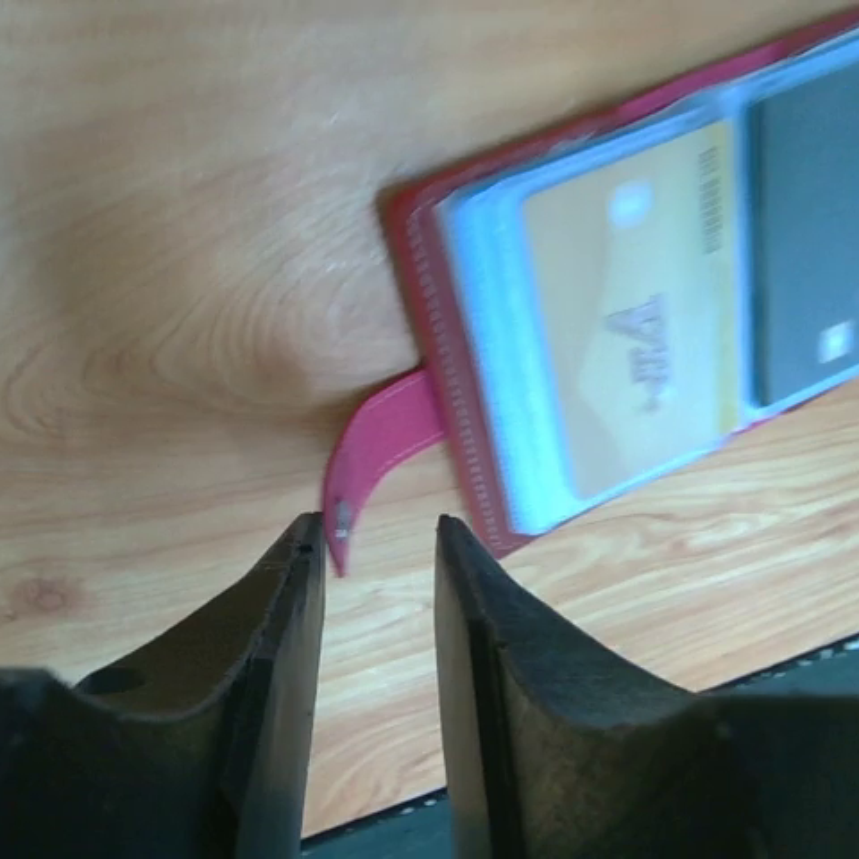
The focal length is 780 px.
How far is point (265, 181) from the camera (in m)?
0.154
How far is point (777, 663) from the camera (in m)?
0.298
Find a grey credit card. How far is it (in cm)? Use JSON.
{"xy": [833, 129], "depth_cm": 18.7}
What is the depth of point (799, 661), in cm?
30.2
